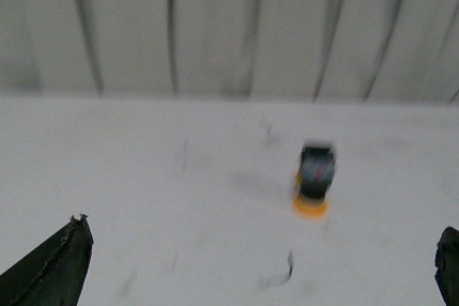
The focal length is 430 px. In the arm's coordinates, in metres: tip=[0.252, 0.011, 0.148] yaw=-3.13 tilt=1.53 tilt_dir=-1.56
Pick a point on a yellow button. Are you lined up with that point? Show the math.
Yellow button: pixel (310, 208)
Where the gripper would land if it went straight down: below the image
Error right in the image ≈ 0.100 m
Error up in the image ≈ 0.278 m
Image right, in the arm's axes = (cos(yaw), sin(yaw)) = (cos(-3.13), sin(-3.13)) = (-1.000, -0.012)
Image up, in the arm's axes = (-sin(yaw), cos(yaw)) = (0.012, -1.000)
Move = error right × image right + error up × image up = 0.100 × (-1.000, -0.012) + 0.278 × (0.012, -1.000) = (-0.097, -0.279) m
Goal = tip + move = (0.252, 0.011) + (-0.097, -0.279) = (0.155, -0.268) m
Length of the move = √((-0.097)² + (-0.279)²) = 0.295 m
Lined up (within 0.02 m)? 0.295 ≥ 0.02, so no
